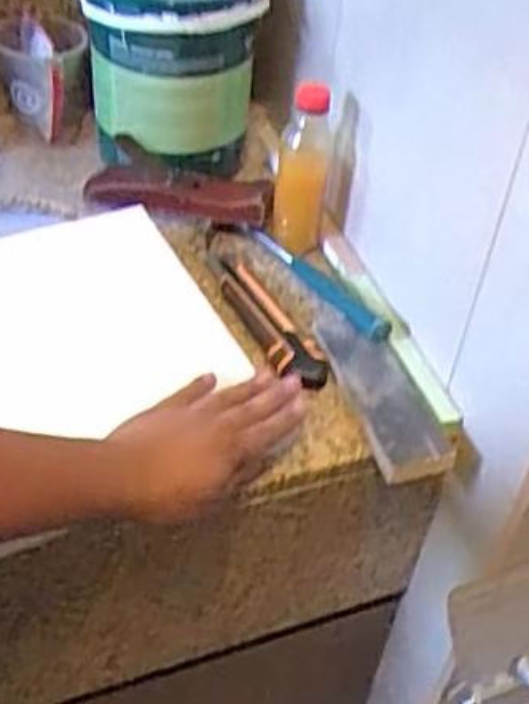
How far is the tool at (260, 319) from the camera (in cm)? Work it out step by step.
Opposite edges: (213, 261), (326, 384)
Physical size across the view ≈ 15.8 cm
Size in the image = √((326 − 213)² + (384 − 261)²) = 167 px
Focal length ≈ 910 px
Depth = focal length × physical size ÷ size in the image = 910 × 15.8 ÷ 167 = 86.1 cm
